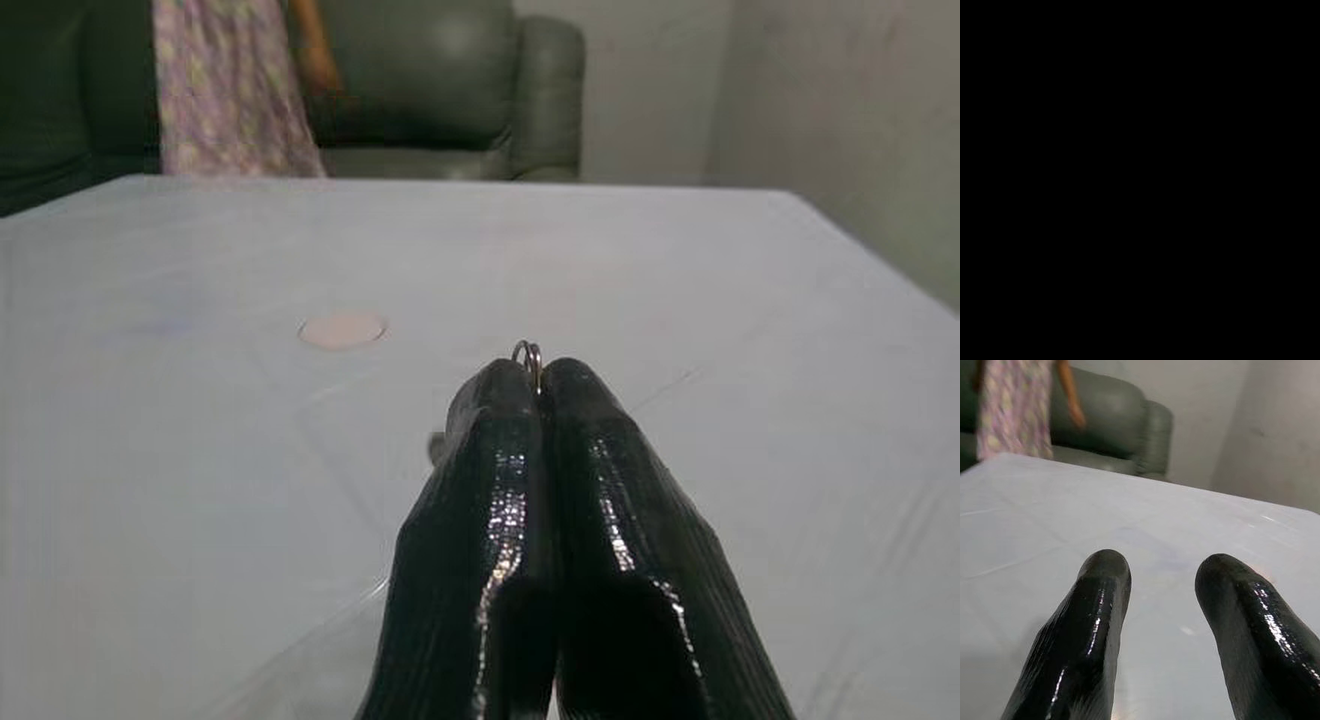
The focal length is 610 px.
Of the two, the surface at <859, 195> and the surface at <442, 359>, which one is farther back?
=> the surface at <859, 195>
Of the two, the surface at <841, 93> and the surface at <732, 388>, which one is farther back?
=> the surface at <841, 93>
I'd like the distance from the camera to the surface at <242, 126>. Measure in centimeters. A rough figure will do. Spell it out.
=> one hundred ten centimetres
